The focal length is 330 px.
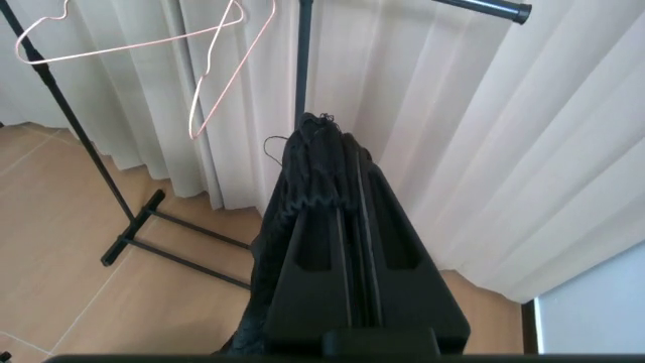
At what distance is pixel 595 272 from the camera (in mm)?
1093

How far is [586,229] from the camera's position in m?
0.98

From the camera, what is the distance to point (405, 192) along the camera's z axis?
1134 millimetres

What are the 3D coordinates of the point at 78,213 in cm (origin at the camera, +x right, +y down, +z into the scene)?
(-112.0, 14.2, 149.2)

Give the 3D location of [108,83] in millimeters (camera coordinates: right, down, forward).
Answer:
(-831, -385, 1265)

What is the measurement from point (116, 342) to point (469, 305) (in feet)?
4.59

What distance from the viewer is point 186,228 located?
1500 mm

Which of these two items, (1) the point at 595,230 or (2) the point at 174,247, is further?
(2) the point at 174,247

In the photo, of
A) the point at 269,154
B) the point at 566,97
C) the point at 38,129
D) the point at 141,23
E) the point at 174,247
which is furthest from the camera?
the point at 38,129

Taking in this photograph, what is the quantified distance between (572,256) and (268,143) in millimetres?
1096

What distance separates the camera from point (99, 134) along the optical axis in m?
1.46

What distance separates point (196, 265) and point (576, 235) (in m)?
1.38

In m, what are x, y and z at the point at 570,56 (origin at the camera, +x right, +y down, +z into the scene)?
(0.497, -0.250, 0.653)

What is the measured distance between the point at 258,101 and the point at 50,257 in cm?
114.4

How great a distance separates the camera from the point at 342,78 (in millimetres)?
894

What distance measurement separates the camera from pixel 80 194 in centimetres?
155.3

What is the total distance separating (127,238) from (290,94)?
0.99 m

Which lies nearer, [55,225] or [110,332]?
[110,332]

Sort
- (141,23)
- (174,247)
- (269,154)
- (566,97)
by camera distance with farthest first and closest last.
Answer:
(174,247) > (269,154) > (141,23) > (566,97)

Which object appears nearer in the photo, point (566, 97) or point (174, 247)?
point (566, 97)

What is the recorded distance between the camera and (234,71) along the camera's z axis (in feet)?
3.30

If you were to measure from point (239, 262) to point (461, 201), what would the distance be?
93.1cm

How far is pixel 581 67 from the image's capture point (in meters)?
0.66
